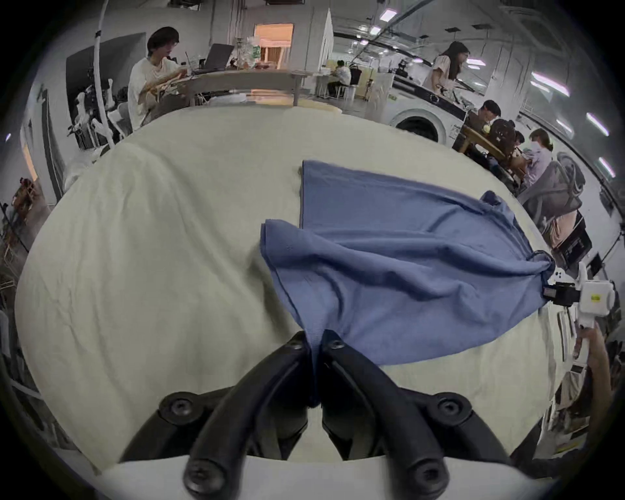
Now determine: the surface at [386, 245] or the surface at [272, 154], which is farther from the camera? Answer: The surface at [272, 154]
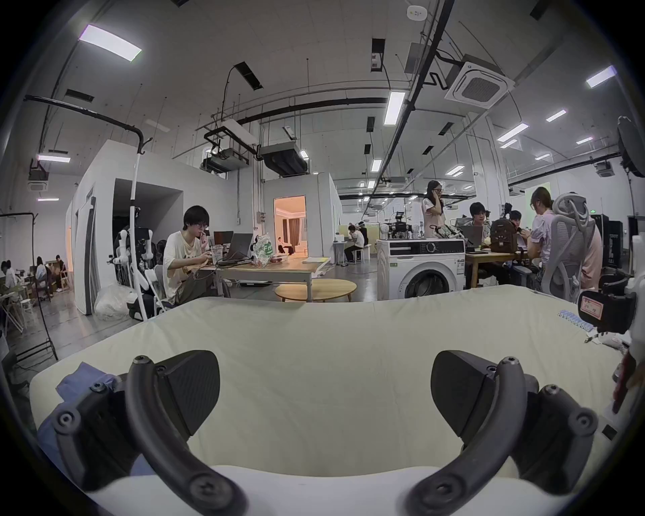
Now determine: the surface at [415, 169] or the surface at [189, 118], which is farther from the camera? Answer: The surface at [415, 169]
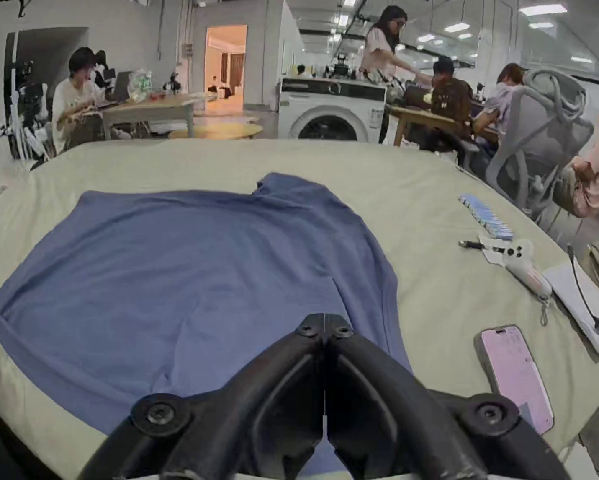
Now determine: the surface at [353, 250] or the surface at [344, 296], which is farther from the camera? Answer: The surface at [353, 250]
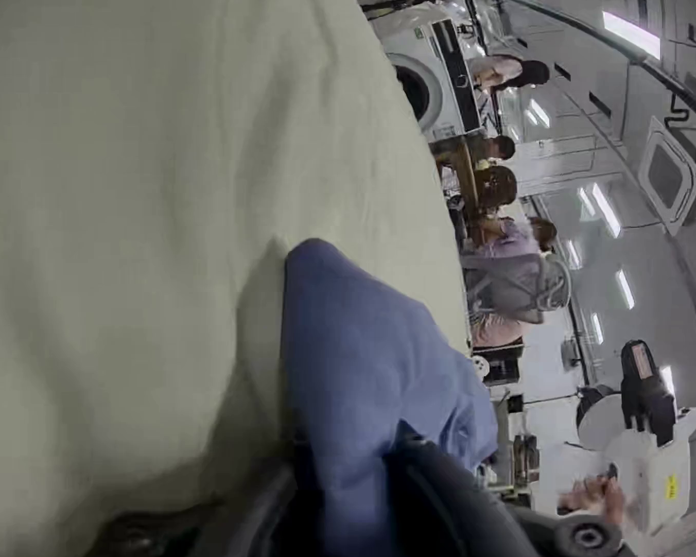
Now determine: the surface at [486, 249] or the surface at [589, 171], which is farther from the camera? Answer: The surface at [589, 171]
